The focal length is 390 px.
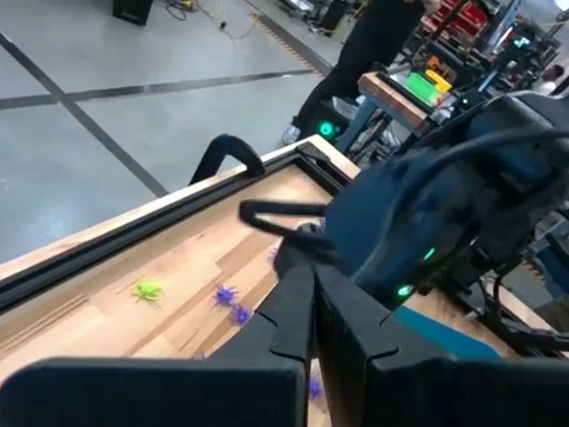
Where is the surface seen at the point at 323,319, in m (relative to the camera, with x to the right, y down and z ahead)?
(0.009, 0.024, 0.088)

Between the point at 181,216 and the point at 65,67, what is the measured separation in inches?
86.98

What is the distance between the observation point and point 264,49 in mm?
4231

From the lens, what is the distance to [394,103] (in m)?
1.66

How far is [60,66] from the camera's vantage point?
2.17m

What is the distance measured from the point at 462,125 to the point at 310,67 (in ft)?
15.21

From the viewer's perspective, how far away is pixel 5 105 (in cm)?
172.9

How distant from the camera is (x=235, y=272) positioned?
476mm

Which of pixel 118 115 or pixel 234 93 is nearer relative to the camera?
pixel 118 115

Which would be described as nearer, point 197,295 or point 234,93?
point 197,295

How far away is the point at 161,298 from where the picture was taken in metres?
0.40

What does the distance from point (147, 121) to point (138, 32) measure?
4.095 feet

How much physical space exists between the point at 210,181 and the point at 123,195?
129.1cm

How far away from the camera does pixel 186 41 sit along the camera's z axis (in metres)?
3.37

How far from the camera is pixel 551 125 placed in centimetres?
24.4

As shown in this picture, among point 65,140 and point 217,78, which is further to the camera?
point 217,78

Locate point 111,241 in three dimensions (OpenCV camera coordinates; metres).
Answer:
(-0.183, 0.030, 0.404)
